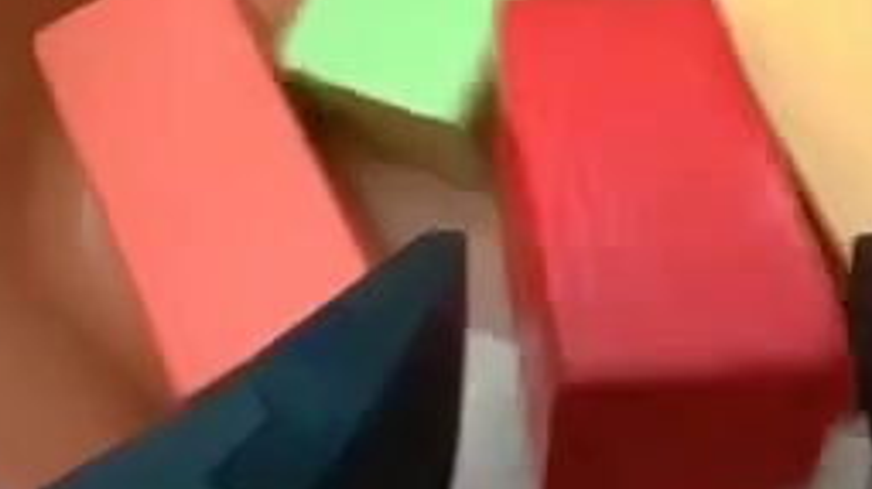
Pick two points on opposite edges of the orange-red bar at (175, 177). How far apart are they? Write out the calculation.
Physical span: about 2.8 cm
Opposite edges: (108, 214), (294, 113)
Span in the image = sqrt((294 - 108)^2 + (214 - 113)^2) = 212 px
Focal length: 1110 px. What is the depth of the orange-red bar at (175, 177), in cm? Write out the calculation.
Depth = focal length * physical span / span in the image = 1110 * 2.8 / 212 = 14.7 cm
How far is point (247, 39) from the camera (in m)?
0.155
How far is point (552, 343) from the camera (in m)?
0.104
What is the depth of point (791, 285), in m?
0.105
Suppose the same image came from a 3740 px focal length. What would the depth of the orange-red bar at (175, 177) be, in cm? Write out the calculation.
Depth = focal length * physical span / span in the image = 3740 * 2.8 / 212 = 49.4 cm
